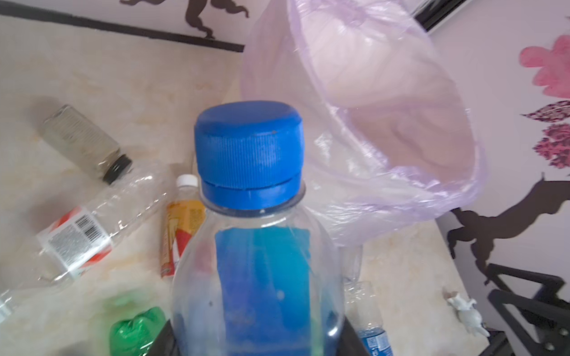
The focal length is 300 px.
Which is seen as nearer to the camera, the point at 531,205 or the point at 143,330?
the point at 143,330

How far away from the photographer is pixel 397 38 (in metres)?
0.415

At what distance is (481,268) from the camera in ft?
2.819

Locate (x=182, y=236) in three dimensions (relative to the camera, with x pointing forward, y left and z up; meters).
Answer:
(0.371, 0.131, -0.069)

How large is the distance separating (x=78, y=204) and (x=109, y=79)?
0.634ft

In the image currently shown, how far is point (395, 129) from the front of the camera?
450 mm

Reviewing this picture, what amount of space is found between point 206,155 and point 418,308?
2.342 feet

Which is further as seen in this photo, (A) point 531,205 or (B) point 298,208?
(A) point 531,205

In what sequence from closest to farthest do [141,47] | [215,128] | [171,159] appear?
[215,128] → [171,159] → [141,47]

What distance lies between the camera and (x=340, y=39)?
43.4 cm

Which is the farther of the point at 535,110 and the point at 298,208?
the point at 535,110

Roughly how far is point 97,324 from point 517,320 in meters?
0.479

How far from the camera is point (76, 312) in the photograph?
12.64 inches

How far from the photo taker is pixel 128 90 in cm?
45.1

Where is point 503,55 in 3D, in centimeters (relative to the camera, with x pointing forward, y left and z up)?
(77.2, -51.0, 27.3)

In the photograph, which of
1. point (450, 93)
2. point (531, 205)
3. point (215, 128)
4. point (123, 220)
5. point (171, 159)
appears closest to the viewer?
point (215, 128)

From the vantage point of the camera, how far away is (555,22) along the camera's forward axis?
2.294ft

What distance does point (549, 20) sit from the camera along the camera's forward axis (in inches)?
27.74

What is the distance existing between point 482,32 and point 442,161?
60.9cm

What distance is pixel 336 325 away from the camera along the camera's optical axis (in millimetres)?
82

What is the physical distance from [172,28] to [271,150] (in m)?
0.603

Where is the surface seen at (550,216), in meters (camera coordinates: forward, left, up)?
(0.740, -0.574, -0.077)

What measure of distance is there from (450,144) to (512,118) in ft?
1.719
